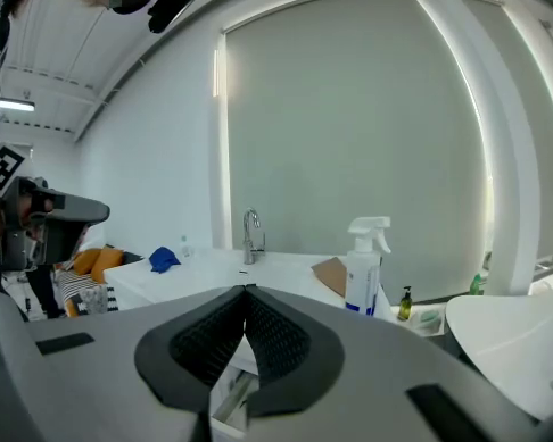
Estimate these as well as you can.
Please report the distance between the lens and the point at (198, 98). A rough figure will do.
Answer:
35 in
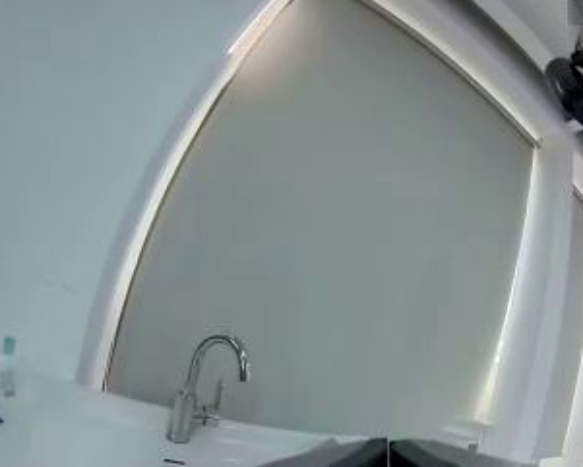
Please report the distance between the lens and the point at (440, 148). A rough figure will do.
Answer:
48 in
